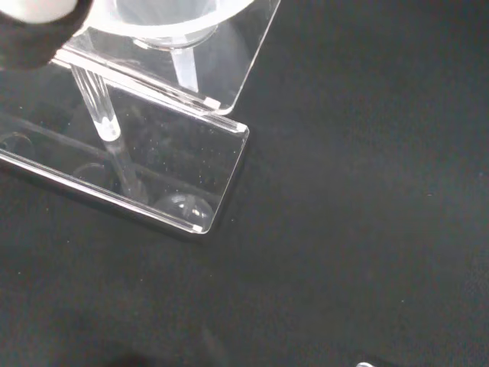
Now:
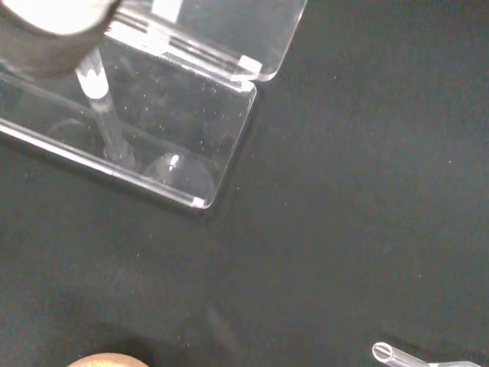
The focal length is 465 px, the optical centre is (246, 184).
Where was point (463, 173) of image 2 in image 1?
[442, 205]
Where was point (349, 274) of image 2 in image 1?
[335, 297]
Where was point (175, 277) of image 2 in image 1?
[174, 299]
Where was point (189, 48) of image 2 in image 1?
[166, 95]
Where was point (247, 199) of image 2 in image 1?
[241, 228]
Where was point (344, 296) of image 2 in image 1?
[331, 318]
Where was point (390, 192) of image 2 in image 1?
[373, 222]
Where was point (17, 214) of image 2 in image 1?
[37, 241]
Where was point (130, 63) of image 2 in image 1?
[139, 111]
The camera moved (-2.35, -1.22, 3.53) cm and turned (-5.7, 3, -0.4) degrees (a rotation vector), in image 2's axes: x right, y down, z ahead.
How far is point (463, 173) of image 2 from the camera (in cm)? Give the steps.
Match in image 1: (442, 205)
Lens distortion: small
Without the rotation = (442, 205) rotated by (5.7, -3, 0.4) degrees = (414, 160)
Disparity in x = 414 - 463 = -49 px
Pixels from centre = 414 - 246 = 168 px
Depth = (focal length * move right - pixels from centre * move ahead) / disparity = (465 * (-2.35) - 168 * 3.53) / (-49) = (-1092.75 - 593.04) / (-49) = -1685.79 / (-49) = 34.4 cm
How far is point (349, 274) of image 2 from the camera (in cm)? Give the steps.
Match in image 1: (335, 297)
Lens distortion: small
Without the rotation = (335, 297) rotated by (5.7, -3, 0.4) degrees = (308, 249)
Disparity in x = 308 - 349 = -41 px
Pixels from centre = 308 - 246 = 62 px
Depth = (focal length * move right - pixels from centre * move ahead) / disparity = (465 * (-2.35) - 62 * 3.53) / (-41) = (-1092.75 - 218.86) / (-41) = -1311.61 / (-41) = 32.0 cm
